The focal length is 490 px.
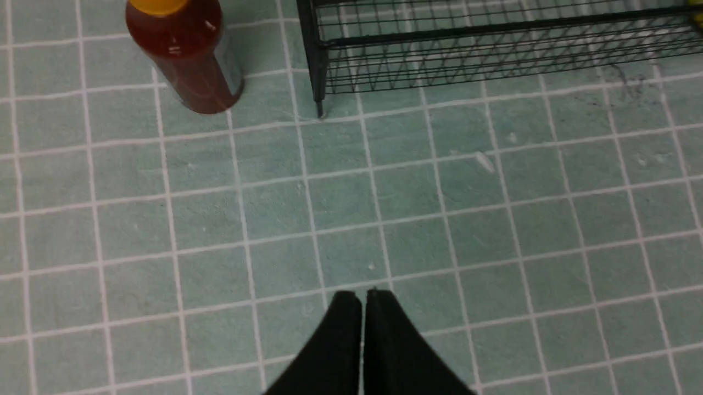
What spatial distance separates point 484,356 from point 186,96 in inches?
10.55

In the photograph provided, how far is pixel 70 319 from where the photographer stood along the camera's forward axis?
1.074 ft

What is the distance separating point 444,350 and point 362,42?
214mm

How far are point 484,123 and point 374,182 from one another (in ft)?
0.317

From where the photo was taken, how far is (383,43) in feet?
0.833

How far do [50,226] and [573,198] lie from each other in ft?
1.214

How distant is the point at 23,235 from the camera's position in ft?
1.096

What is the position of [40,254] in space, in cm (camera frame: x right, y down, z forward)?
(-20.9, 3.4, 33.3)

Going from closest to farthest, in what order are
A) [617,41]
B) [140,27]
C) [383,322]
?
[383,322], [140,27], [617,41]

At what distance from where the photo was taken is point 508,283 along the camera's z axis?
1.168 feet

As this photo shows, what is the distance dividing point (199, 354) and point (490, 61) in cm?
30.1

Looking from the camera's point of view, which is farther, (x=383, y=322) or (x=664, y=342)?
(x=664, y=342)

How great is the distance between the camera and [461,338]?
347 millimetres

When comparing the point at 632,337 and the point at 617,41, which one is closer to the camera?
the point at 632,337

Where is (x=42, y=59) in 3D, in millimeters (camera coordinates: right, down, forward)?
(-223, -104, 356)

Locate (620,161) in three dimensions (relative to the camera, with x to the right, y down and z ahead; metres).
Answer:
(0.203, -0.032, 0.379)

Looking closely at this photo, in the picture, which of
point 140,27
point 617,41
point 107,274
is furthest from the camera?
point 617,41

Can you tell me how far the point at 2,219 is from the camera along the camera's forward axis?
33.5 cm

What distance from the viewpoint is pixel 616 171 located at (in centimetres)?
37.8

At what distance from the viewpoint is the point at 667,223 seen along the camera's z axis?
37.4 centimetres

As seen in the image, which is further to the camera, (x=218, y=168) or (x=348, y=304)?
(x=218, y=168)

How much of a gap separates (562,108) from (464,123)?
0.078 metres

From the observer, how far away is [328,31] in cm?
37.8
